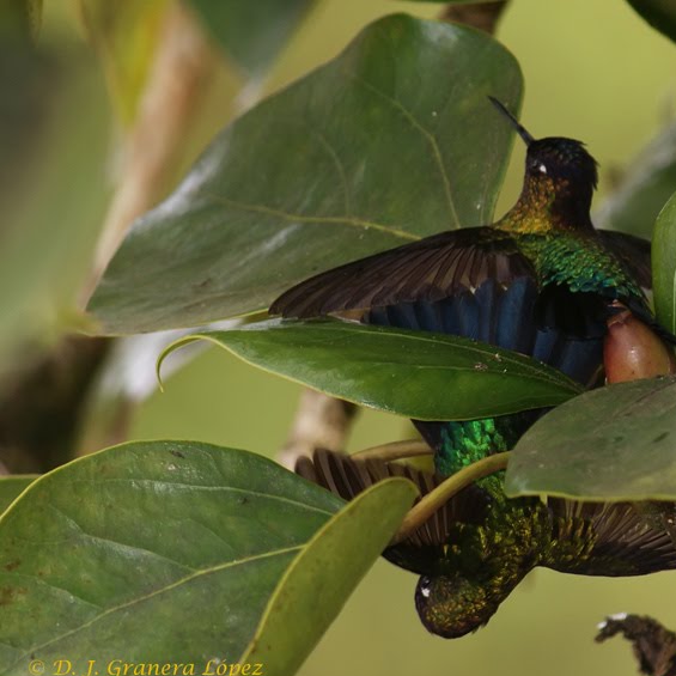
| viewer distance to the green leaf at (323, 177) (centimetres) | 42.7 |
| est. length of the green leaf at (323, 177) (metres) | 0.107 |
